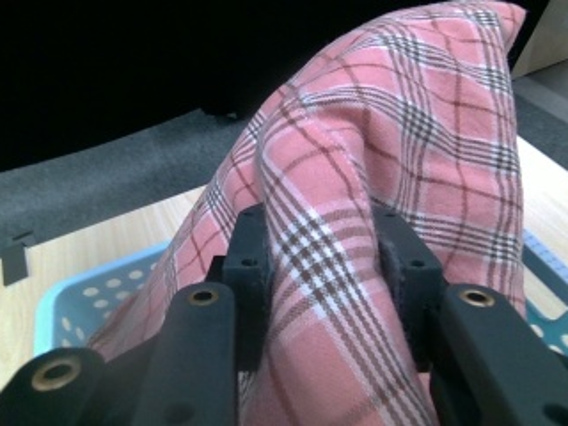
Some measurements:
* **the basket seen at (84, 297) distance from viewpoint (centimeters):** 25.4
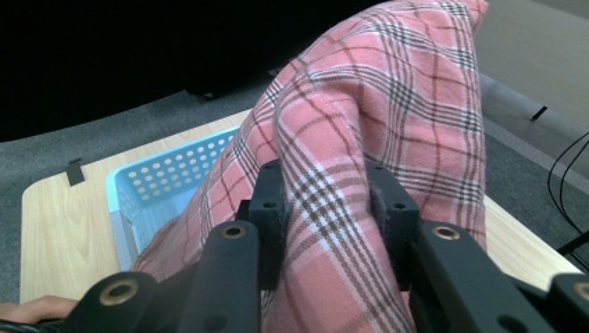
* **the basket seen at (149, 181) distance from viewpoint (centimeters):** 40.3
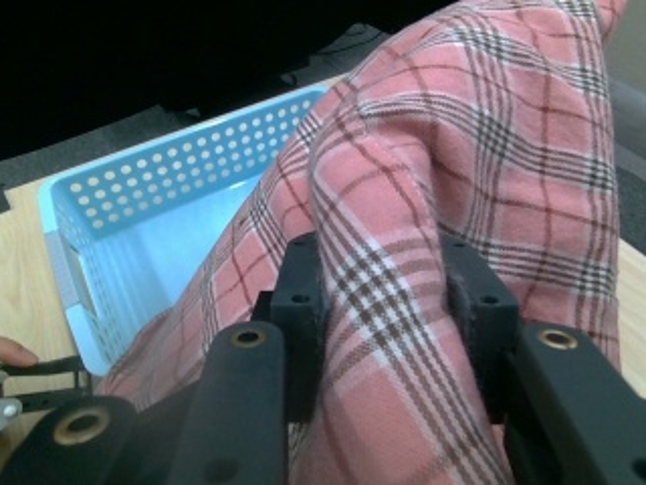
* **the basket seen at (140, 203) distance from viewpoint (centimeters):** 44.5
